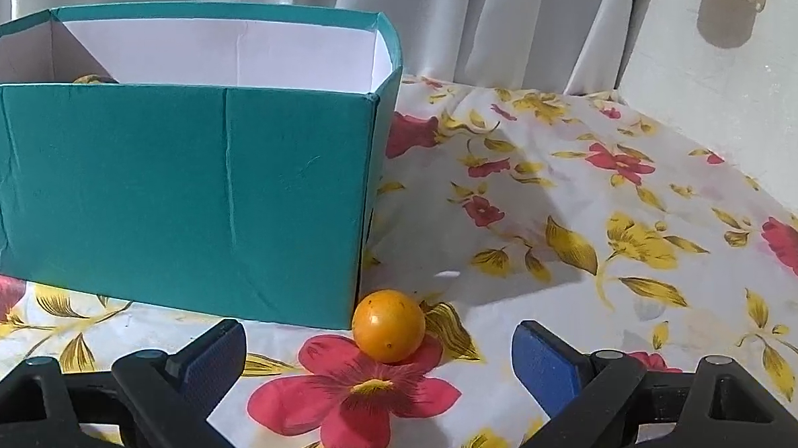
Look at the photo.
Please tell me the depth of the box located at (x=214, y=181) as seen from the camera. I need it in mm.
181
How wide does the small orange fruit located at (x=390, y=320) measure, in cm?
3.0
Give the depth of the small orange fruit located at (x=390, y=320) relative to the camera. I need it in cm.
19.5
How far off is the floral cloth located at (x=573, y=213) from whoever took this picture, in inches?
13.1
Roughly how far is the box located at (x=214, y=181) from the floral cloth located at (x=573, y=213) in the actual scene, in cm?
24.9
